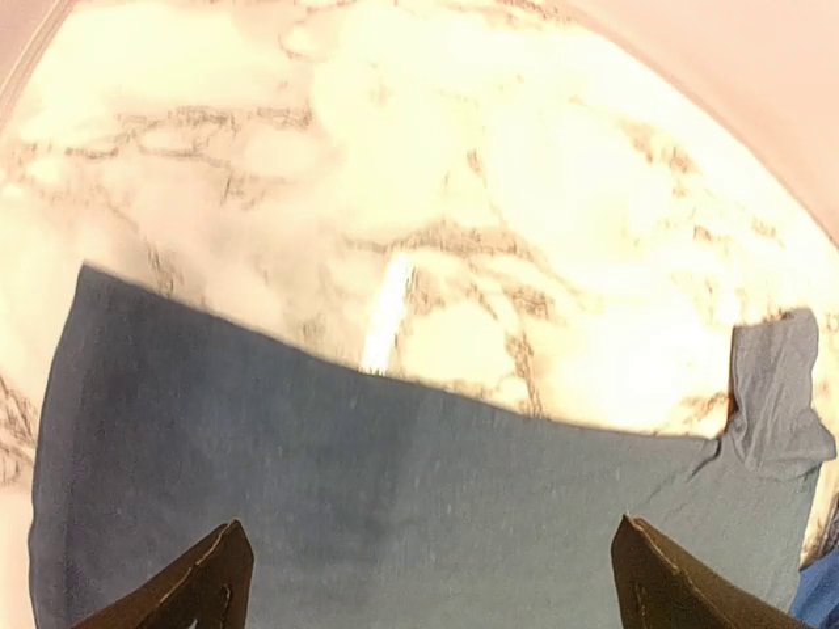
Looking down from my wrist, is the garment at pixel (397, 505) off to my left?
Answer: yes
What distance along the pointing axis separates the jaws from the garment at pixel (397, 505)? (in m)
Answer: 0.083
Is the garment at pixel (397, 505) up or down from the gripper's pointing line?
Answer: down
